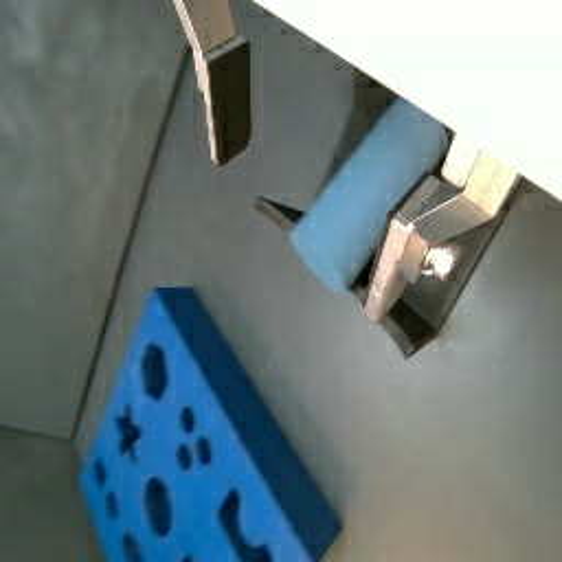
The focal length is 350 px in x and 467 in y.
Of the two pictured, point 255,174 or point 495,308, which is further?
point 255,174

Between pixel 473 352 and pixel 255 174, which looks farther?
pixel 255 174

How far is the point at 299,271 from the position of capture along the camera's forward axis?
0.973 ft

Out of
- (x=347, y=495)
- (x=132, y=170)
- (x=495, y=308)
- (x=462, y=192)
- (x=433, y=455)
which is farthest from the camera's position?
(x=132, y=170)

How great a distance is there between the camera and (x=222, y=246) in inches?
13.67

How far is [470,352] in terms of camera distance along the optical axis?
0.223 metres

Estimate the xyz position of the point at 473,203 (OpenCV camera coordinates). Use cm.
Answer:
(5.4, -1.6, 9.2)

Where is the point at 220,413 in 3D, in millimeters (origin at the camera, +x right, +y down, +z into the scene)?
(-44, 80, 281)

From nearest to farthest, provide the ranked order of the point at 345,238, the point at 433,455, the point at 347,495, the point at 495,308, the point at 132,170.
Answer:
the point at 345,238, the point at 495,308, the point at 433,455, the point at 347,495, the point at 132,170

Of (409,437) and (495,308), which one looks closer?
(495,308)

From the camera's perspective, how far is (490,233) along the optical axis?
0.211m

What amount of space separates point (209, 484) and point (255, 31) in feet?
1.017

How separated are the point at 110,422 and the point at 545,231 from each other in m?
0.406

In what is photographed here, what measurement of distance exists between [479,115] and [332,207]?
0.132m

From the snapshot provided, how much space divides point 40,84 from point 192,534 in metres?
0.373

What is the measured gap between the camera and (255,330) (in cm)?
32.4

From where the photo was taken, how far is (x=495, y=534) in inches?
8.48

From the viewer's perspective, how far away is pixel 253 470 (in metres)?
0.263

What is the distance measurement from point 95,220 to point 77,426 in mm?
252

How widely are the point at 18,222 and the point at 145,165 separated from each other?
0.160 meters

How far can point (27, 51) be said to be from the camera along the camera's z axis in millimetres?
349

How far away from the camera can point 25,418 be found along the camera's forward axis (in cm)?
49.5

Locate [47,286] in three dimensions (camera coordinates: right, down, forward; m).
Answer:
(-0.290, 0.003, 0.435)
